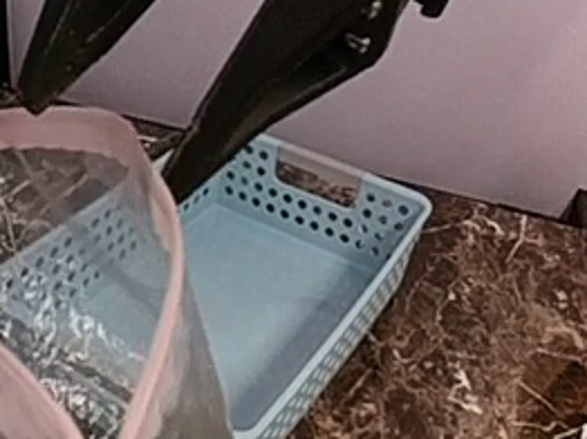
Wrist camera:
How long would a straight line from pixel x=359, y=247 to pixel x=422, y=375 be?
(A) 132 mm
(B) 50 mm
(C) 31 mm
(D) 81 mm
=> A
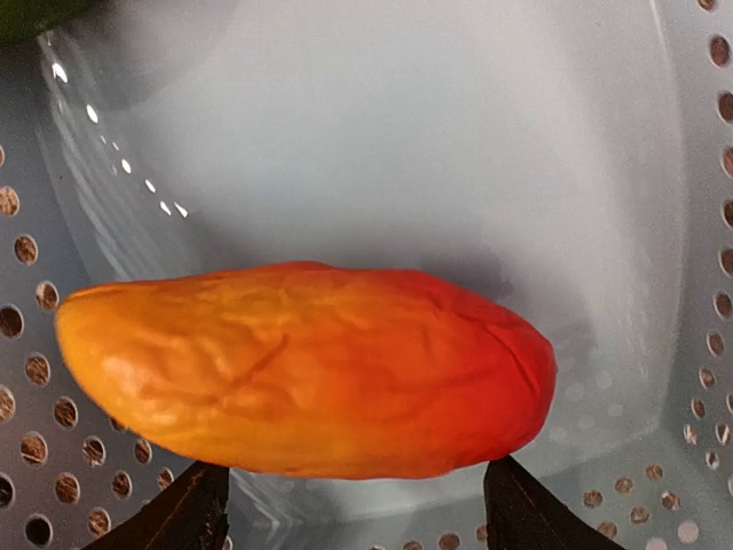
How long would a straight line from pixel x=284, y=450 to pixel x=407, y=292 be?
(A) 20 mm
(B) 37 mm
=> B
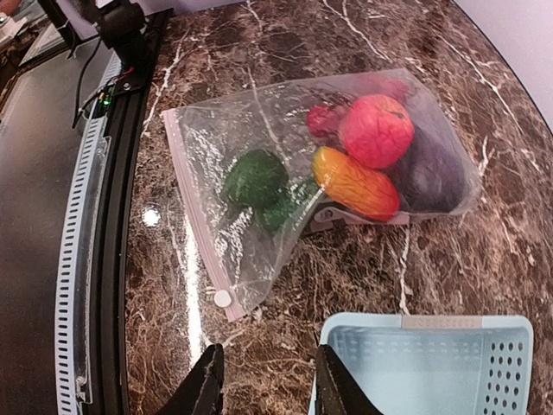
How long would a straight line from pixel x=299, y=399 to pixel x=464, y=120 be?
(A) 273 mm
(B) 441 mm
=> B
